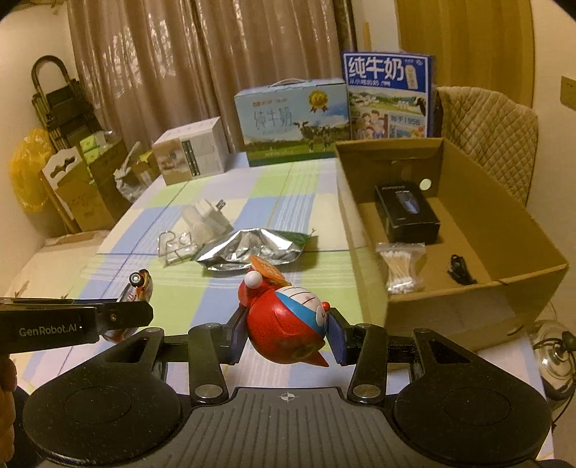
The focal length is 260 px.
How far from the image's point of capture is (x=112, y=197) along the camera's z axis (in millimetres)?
1122

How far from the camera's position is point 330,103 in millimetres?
571

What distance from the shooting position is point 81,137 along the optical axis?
1367mm

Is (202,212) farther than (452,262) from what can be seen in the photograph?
Yes

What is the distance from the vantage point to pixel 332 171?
2.011 feet

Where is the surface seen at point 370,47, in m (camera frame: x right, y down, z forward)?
(0.321, -0.772, 0.779)

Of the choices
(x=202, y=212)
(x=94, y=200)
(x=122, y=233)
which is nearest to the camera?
(x=202, y=212)

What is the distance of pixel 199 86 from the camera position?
1.316m

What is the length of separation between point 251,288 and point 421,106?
0.601m

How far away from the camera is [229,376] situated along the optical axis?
28.1 cm

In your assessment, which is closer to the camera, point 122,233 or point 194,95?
point 122,233

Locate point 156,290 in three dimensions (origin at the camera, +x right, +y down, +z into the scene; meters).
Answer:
(-0.216, 0.067, 0.407)

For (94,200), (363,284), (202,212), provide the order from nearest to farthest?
(363,284)
(202,212)
(94,200)

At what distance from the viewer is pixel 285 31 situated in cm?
110.4

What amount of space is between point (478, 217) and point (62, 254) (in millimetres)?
1664

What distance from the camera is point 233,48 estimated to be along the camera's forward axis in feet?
3.927

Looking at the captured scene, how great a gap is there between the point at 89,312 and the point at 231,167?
66.2cm

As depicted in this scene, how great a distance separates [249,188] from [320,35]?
1124 millimetres

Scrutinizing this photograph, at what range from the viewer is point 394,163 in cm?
43.4

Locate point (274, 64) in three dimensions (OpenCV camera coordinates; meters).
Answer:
(-0.072, -1.058, 1.277)

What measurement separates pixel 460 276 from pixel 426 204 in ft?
0.442

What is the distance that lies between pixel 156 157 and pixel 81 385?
2.387 ft
